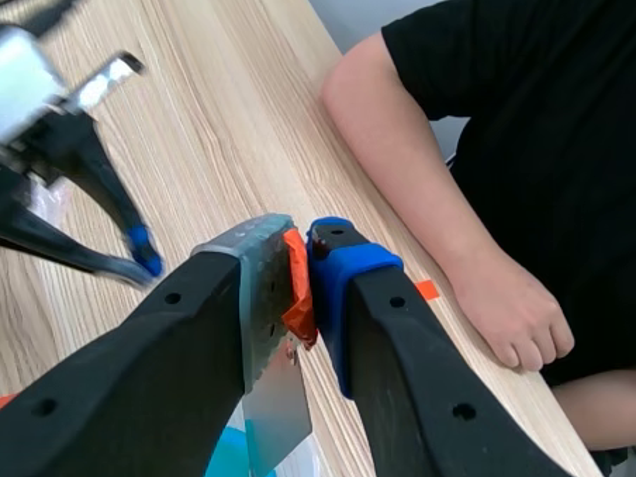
depth of pixel 594,469
a. 0.48 m
b. 1.10 m
c. 0.73 m
d. 0.32 m
Answer: a
depth of pixel 56,130
a. 0.49 m
b. 0.89 m
c. 0.27 m
Answer: c
depth of pixel 581,109
a. 0.29 m
b. 0.52 m
Answer: b
